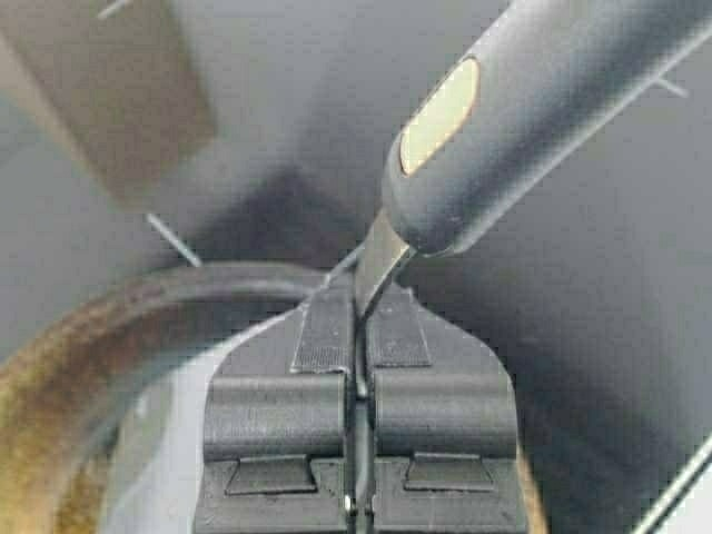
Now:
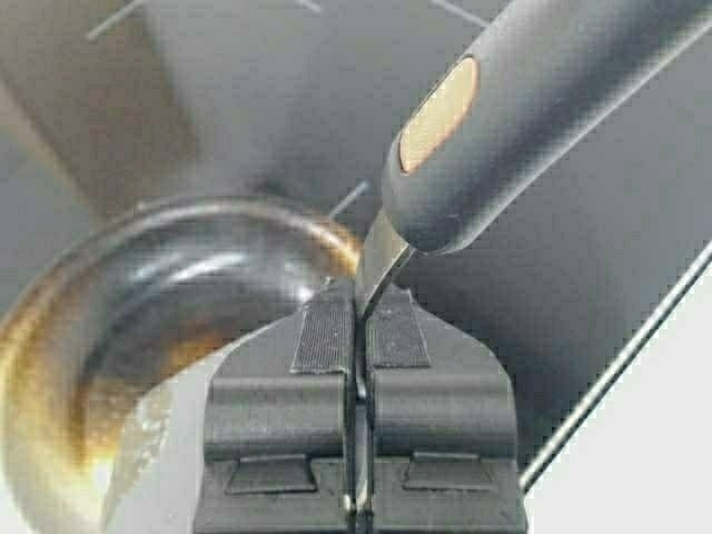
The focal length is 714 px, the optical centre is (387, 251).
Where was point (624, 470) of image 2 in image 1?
out of view
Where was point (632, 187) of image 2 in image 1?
out of view
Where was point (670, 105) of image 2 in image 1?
out of view
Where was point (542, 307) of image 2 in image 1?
[623, 378]
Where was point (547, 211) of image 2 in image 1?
[630, 257]
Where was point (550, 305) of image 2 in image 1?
[633, 376]
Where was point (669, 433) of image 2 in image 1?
out of view
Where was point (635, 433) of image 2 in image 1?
out of view
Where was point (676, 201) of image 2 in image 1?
out of view
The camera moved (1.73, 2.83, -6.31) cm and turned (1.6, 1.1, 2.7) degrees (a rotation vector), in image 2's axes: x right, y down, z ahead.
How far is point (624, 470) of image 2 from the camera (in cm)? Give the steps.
Same point in image 1: out of view, so can't triangulate
Estimated depth ≈ 31.8 cm
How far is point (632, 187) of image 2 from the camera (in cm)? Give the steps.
Same point in image 1: out of view, so can't triangulate
Estimated depth ≈ 39.4 cm
